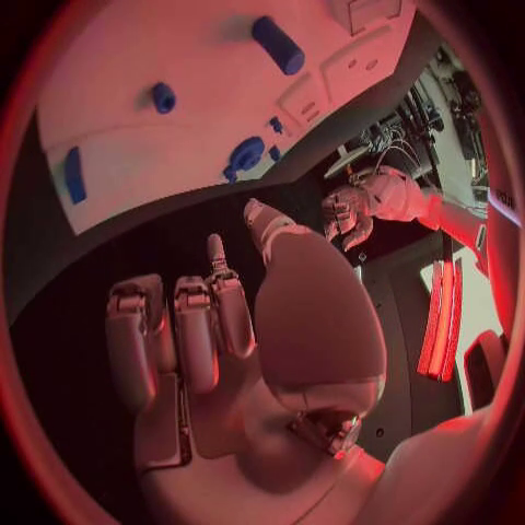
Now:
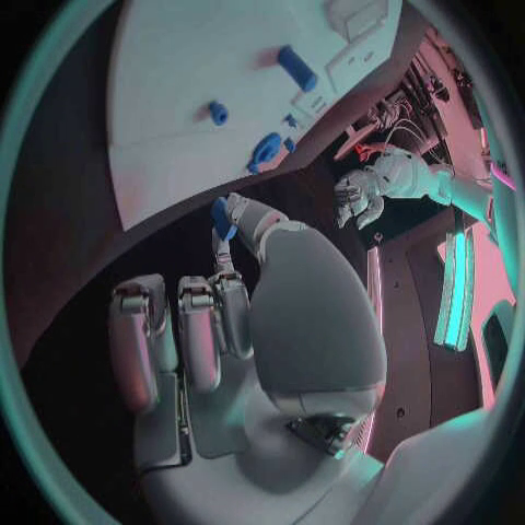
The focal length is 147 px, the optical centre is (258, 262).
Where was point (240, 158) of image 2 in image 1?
[212, 161]
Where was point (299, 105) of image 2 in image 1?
[285, 107]
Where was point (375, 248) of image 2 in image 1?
[359, 268]
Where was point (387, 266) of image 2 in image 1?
[370, 286]
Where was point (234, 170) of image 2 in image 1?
[207, 175]
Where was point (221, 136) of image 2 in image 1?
[180, 132]
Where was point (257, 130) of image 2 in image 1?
[233, 130]
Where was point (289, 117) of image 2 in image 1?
[274, 120]
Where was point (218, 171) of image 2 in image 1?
[185, 174]
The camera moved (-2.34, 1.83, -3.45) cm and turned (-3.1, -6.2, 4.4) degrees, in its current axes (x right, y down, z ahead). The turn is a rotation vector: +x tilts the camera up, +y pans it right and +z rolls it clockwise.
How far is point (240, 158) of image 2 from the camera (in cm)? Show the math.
Same point in image 1: (212, 161)
Lens distortion: too large to triangulate
Depth by eye ≈ 22.1 cm
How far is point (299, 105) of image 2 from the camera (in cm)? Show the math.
Same point in image 1: (285, 107)
Lens distortion: too large to triangulate
Depth by eye ≈ 16.7 cm
